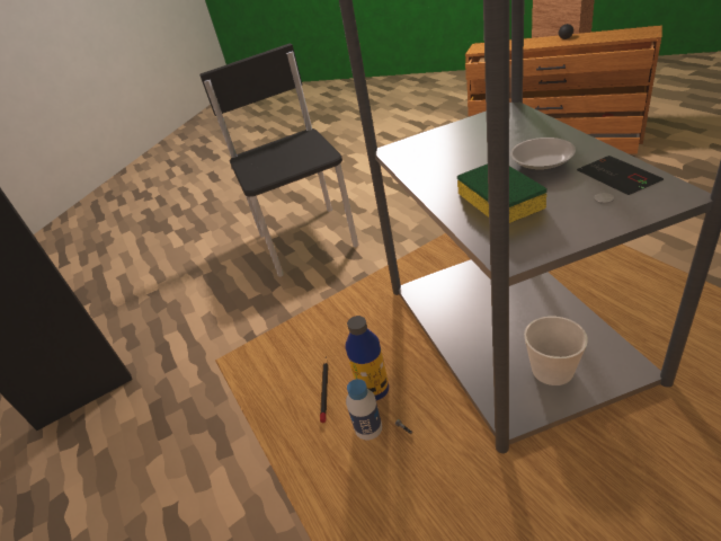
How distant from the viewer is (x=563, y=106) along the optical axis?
100.26 inches

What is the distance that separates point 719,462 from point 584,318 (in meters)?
0.28

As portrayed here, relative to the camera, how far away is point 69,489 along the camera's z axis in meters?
1.60

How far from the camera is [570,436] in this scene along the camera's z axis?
0.77 meters

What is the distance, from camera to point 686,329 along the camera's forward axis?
2.391 ft

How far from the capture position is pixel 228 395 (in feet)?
5.93

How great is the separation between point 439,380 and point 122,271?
7.286ft

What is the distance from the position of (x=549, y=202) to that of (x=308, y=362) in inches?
20.61

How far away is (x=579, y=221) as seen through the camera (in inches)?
24.48

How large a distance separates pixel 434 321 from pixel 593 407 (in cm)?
29.7

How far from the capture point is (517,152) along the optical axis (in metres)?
0.75

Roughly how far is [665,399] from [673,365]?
55mm

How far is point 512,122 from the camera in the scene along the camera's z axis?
2.802 ft

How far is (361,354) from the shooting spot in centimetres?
79.9

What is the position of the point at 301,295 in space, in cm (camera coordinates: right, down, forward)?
(-26.0, 11.1, 217.1)

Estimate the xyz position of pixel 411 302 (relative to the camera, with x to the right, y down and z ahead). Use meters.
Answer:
(0.100, 0.065, 1.023)

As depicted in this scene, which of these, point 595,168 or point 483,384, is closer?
point 595,168

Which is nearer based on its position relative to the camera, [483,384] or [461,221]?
[461,221]

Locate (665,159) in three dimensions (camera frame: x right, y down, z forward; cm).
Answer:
(140.0, -51.3, 247.7)

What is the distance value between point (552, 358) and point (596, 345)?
0.15 m
